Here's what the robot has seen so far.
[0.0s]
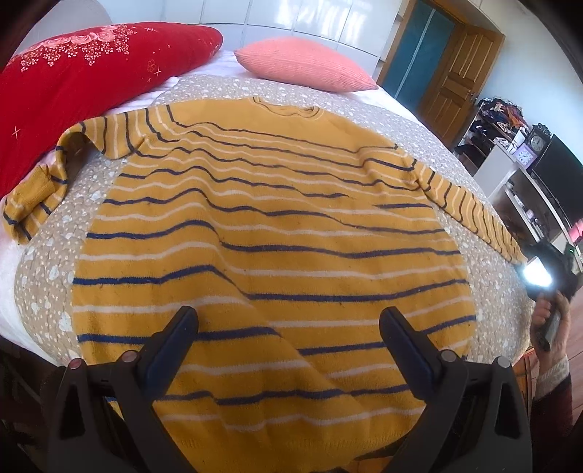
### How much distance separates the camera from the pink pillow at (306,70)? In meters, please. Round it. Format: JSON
{"answer_m": 0.46}

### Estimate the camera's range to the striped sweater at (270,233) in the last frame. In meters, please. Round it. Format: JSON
{"answer_m": 0.17}

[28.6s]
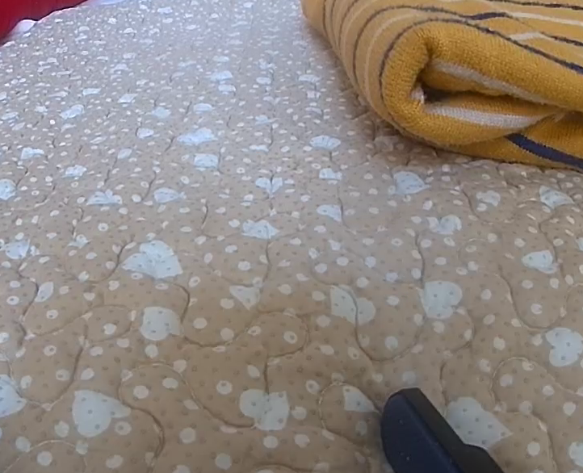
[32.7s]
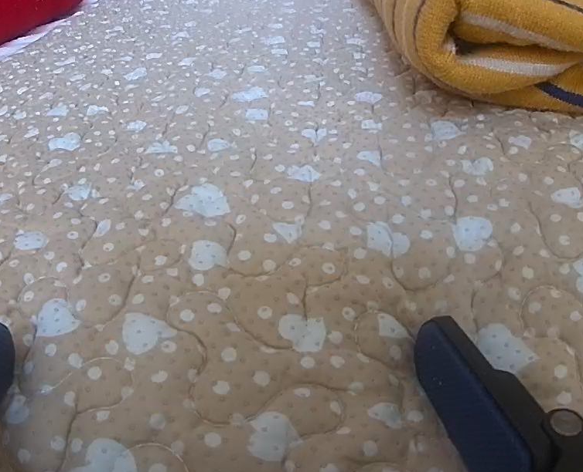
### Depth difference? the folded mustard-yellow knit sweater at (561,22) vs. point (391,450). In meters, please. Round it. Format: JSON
{"answer_m": 0.05}

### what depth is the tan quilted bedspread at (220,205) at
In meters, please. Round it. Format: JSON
{"answer_m": 0.15}

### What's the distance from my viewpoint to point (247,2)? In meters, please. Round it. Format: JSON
{"answer_m": 0.41}

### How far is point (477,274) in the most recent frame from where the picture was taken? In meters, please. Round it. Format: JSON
{"answer_m": 0.12}

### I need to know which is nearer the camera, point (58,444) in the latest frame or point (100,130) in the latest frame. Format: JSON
{"answer": "point (58,444) in the latest frame"}

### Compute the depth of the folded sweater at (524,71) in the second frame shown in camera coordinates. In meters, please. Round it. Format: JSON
{"answer_m": 0.15}

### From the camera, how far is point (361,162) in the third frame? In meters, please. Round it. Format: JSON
{"answer_m": 0.17}

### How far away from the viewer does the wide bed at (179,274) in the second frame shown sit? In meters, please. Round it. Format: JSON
{"answer_m": 0.14}

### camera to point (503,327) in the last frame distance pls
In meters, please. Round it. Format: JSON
{"answer_m": 0.11}

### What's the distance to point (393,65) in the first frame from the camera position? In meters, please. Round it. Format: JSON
{"answer_m": 1.89}

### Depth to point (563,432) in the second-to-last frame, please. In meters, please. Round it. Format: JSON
{"answer_m": 0.10}

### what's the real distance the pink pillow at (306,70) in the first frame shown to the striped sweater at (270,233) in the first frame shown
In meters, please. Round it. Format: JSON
{"answer_m": 0.54}

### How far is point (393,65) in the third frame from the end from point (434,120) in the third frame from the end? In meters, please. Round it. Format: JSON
{"answer_m": 0.88}

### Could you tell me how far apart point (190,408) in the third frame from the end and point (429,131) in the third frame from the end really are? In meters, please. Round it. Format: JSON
{"answer_m": 0.82}

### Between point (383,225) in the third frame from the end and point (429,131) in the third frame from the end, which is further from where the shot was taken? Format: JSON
{"answer": "point (429,131) in the third frame from the end"}

